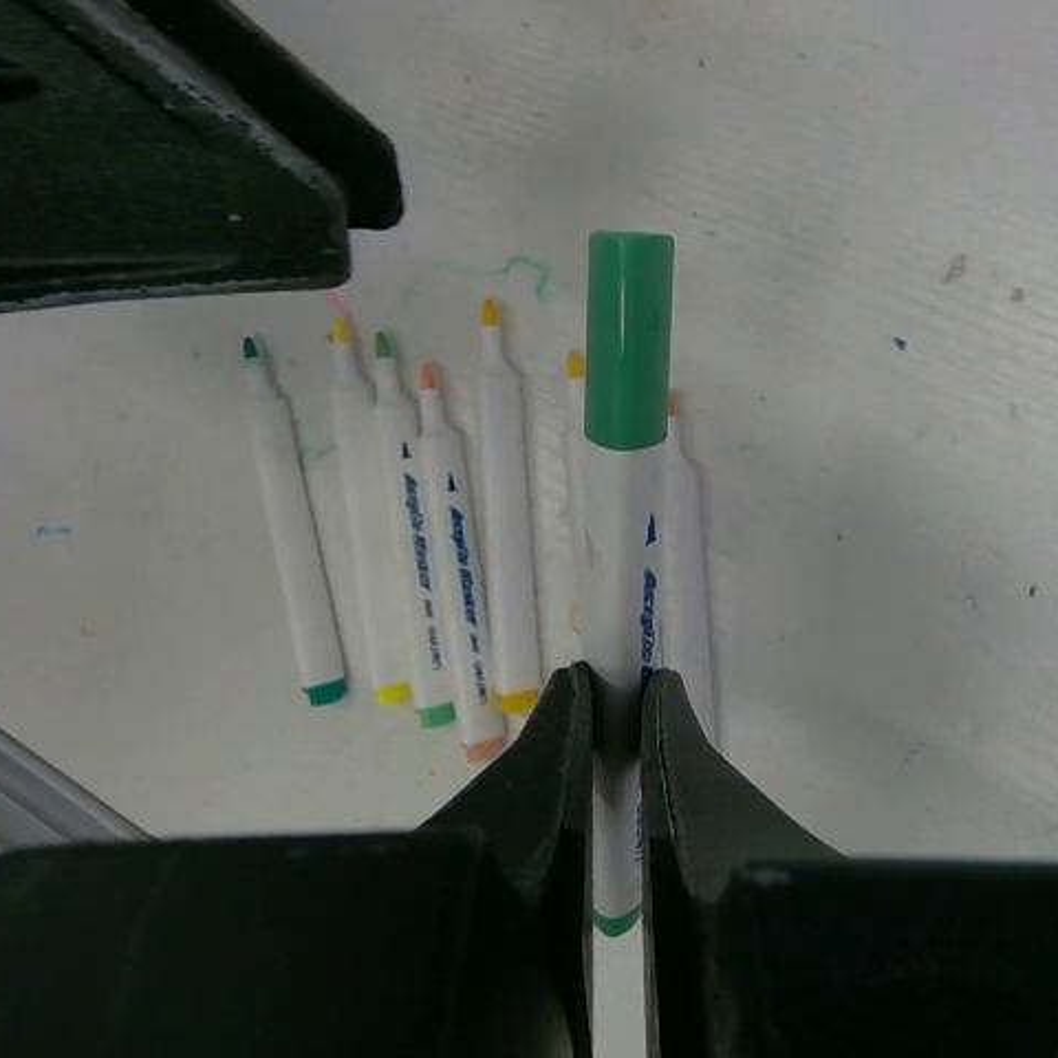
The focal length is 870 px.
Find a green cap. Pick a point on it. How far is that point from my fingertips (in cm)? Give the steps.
Where the fingertips would meet: pixel (618, 647), depth: about 14.9 cm
Green cap: pixel (631, 263), depth: about 11.8 cm
Ahead = object depth - fingertip depth = 11.8 - 14.9 = -3.1 cm
Right of the fingertips: about 0.2 cm
Down from the fingertips: about -5.6 cm
Distance = sqrt(ahead^2 + right^2 + down^2) = sqrt((-3.1)^2 + 0.2^2 + (-5.6)^2) = 6.4 cm
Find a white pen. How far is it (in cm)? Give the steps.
Pixel: (267, 413)
Edge pixels: (252, 339), (328, 702)
Size in the image = sqrt((328 - 252)^2 + (702 - 339)^2) = 371 px
Physical size: about 11.0 cm
Distance from the camera = focal length * physical size / size in the image = 870 * 11.0 / 371 = 25.8 cm
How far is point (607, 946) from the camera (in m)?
0.249
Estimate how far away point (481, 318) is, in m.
0.236
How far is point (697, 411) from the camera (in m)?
0.222
